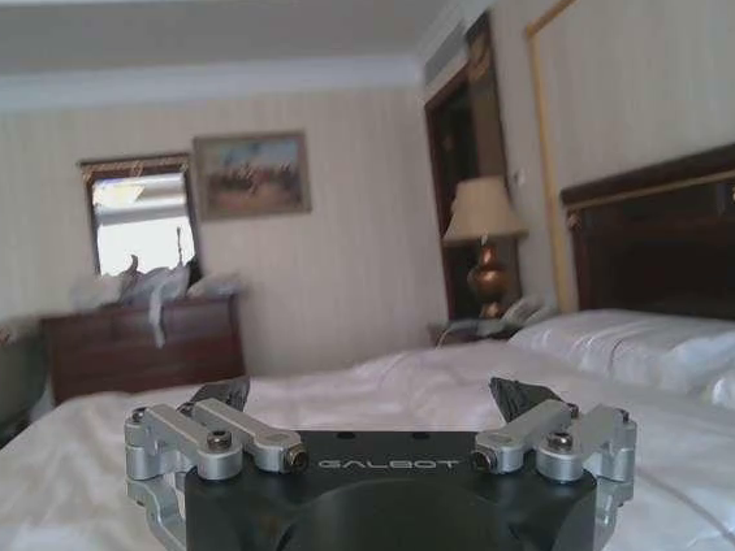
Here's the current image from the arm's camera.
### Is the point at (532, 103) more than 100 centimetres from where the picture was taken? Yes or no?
Yes.

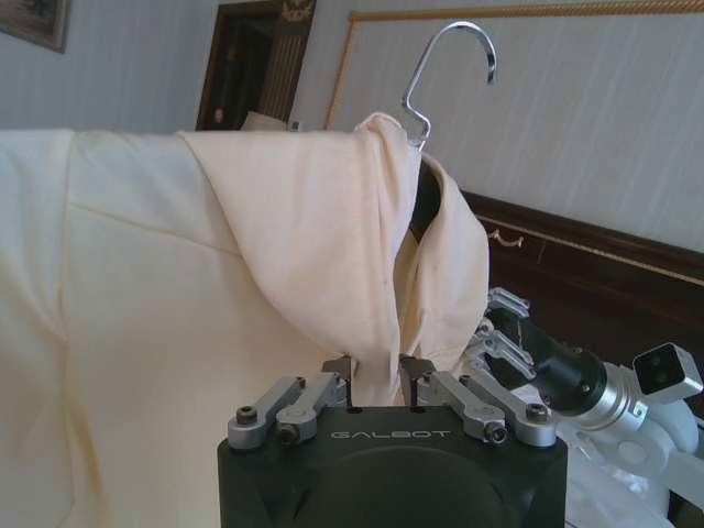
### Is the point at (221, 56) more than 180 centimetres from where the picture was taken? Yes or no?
Yes.

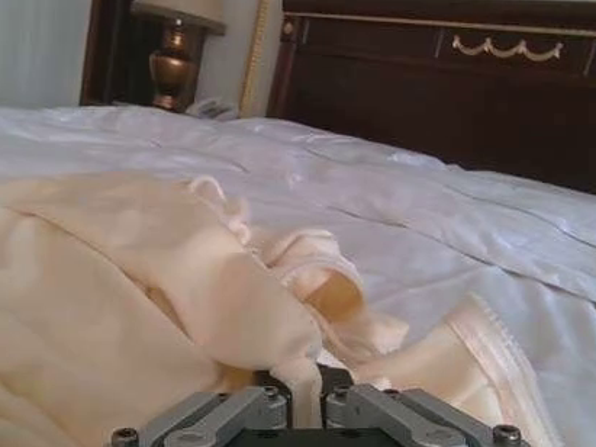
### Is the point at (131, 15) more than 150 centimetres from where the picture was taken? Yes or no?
Yes.

